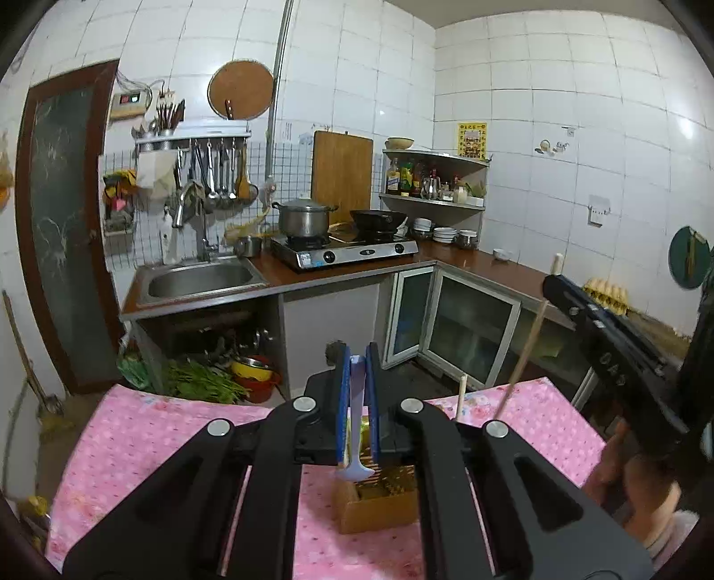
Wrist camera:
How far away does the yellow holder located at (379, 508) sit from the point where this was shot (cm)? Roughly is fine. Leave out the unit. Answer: 22
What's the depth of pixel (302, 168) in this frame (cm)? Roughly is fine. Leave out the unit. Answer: 147
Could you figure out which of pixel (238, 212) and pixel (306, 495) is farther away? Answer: pixel (238, 212)
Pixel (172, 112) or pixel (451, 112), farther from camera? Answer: pixel (451, 112)
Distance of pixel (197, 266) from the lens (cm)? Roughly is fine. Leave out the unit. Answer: 114
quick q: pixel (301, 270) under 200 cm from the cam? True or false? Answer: True
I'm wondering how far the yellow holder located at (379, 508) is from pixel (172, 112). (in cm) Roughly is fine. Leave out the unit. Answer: 156
